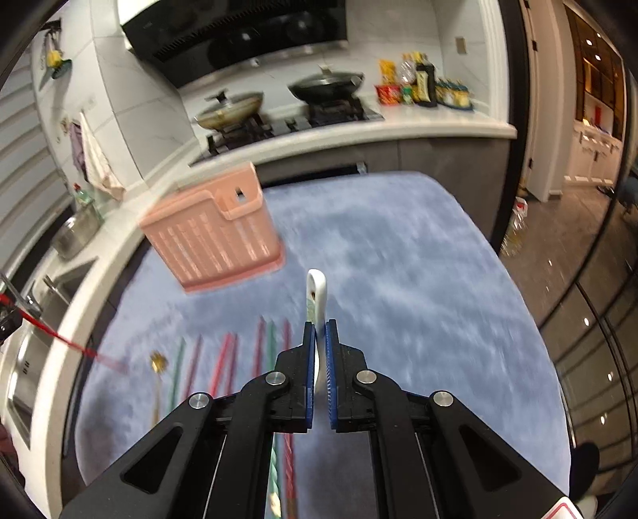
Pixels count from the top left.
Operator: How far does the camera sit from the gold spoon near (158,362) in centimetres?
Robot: Approximately 26.5 centimeters
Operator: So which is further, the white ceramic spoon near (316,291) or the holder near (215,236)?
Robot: The holder
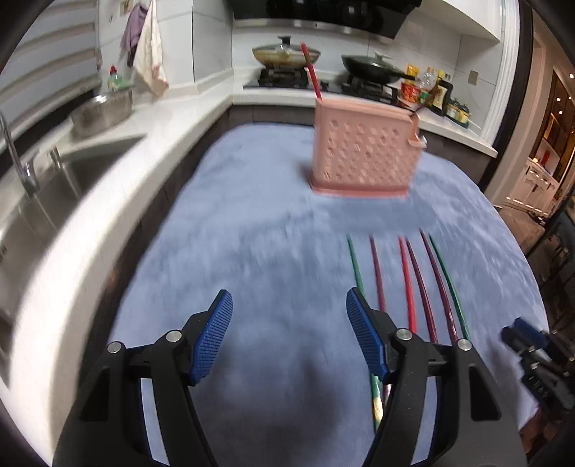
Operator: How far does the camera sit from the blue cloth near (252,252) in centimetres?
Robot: Approximately 25.8 centimeters
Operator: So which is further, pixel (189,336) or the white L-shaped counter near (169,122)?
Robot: The white L-shaped counter near (169,122)
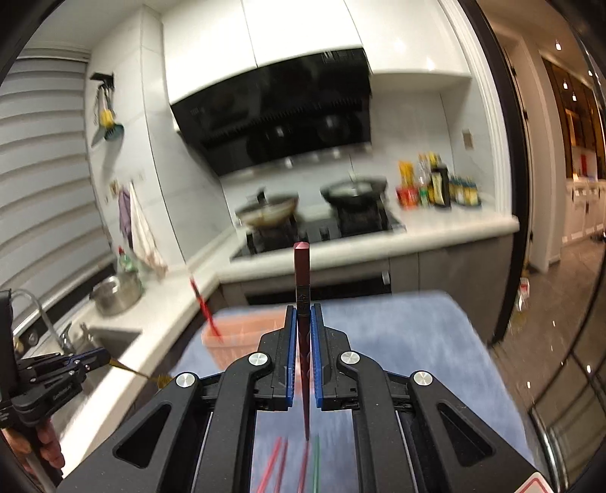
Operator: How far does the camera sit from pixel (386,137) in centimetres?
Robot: Approximately 116.4 centimeters
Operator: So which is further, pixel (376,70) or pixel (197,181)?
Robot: Pixel (197,181)
